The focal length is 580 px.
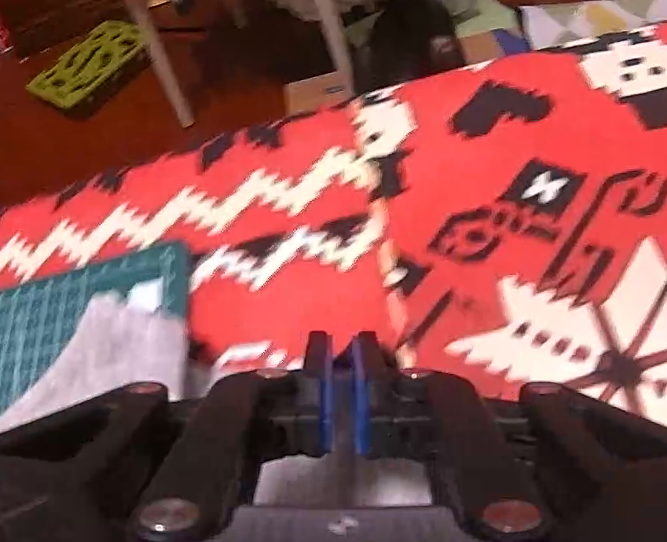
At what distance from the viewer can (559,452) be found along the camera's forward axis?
7.1 cm

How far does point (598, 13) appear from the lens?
993mm

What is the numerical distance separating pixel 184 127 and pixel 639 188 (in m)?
1.063

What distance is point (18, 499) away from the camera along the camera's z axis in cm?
5.4

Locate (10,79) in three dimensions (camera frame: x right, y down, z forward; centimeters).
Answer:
(-101.2, -56.8, 154.6)

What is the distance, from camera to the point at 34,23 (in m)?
1.511

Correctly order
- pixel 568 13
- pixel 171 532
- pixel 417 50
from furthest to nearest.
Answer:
pixel 568 13 > pixel 417 50 > pixel 171 532

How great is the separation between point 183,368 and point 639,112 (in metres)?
0.194

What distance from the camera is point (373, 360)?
0.111 metres

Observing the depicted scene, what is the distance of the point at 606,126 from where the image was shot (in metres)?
0.205

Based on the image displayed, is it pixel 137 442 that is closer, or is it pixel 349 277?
pixel 137 442

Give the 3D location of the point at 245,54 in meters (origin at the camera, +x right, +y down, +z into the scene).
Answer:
(-0.199, -0.479, 1.228)

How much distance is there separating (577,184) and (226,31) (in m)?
1.290

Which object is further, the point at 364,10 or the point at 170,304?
the point at 364,10

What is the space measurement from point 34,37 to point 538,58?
1.773 metres

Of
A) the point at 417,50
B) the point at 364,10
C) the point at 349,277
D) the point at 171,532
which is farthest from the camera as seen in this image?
the point at 364,10

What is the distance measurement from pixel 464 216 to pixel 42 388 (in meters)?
0.162

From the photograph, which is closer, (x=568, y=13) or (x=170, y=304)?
(x=170, y=304)

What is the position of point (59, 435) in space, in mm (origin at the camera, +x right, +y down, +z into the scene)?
(-38, 24, 73)

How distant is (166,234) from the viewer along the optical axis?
0.779 feet

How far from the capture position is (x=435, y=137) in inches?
8.92

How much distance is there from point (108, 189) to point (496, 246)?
18.3 centimetres

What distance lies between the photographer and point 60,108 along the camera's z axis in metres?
1.270
